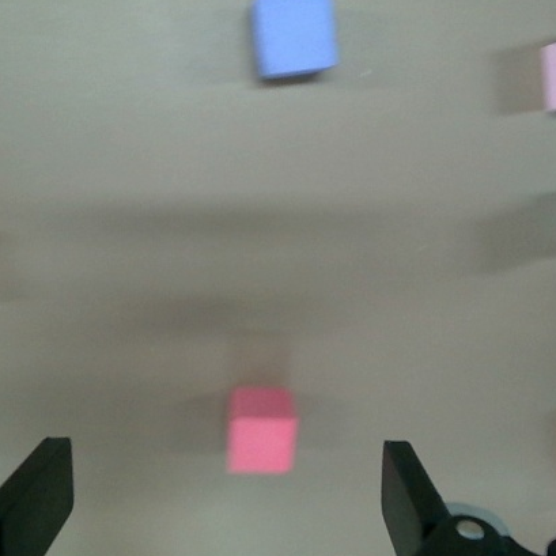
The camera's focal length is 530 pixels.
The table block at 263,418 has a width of seven centimetres.
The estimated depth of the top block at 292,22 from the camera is forty-one centimetres.
